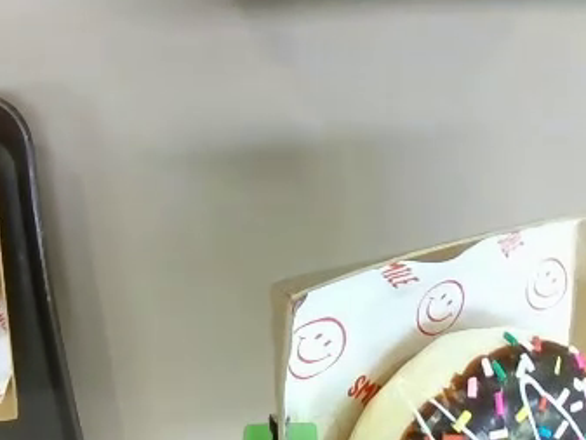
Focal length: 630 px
Seen from the camera, the point at (103,240) lies at a depth of 330 millimetres.
Between the point at (35,268) and the point at (159,428), the distance is 117 millimetres.
The estimated depth of the point at (379,287) from the camera is 166 millimetres.
The point at (385,308) lies at roughly 168 millimetres from the camera.
Between the point at (576,258) and the point at (9,303), the greater distance from the camera belongs to the point at (9,303).
Relative to the camera, the point at (35,268) sits at a depth of 315 millimetres.
Between the point at (379,287) and the point at (9,303), the distance is 232 millimetres.
The estimated depth of the point at (159,428) from the camera is 347 millimetres.
